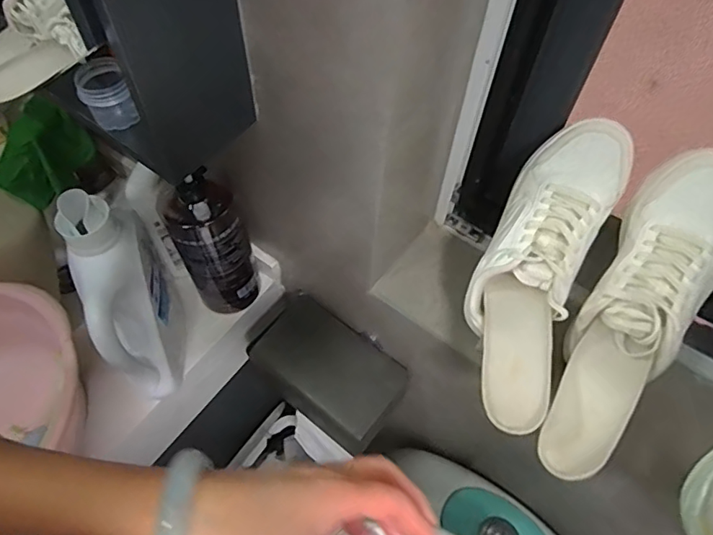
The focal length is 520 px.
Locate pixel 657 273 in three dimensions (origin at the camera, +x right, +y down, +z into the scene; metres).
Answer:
(0.278, 0.006, 0.504)

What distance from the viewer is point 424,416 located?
0.895 m

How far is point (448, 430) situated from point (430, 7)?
674 mm

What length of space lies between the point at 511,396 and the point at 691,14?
1.027 metres

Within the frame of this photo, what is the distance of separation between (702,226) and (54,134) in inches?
34.20

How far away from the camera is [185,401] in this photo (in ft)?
2.652

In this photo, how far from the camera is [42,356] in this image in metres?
0.785

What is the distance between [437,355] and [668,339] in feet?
0.841

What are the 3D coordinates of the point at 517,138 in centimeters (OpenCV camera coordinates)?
(18.3, -14.8, 60.8)

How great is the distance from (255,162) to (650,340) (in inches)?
17.97

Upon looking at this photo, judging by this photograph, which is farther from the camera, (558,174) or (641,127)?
(641,127)

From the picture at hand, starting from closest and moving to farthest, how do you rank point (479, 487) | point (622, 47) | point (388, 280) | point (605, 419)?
1. point (605, 419)
2. point (388, 280)
3. point (479, 487)
4. point (622, 47)

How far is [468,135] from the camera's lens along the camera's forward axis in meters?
0.596

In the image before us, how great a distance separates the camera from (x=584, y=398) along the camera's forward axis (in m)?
0.516

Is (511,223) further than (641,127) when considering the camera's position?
No

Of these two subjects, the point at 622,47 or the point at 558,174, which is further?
the point at 622,47

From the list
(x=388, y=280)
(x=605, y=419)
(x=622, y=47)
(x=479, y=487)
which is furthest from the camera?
(x=622, y=47)

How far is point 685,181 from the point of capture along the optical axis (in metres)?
0.509

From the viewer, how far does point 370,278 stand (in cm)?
66.7

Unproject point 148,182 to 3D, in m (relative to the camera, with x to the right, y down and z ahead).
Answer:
(-0.272, -0.111, 0.657)

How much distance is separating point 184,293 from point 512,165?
1.779 ft

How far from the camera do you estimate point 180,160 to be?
57.1 centimetres

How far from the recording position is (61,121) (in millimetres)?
789
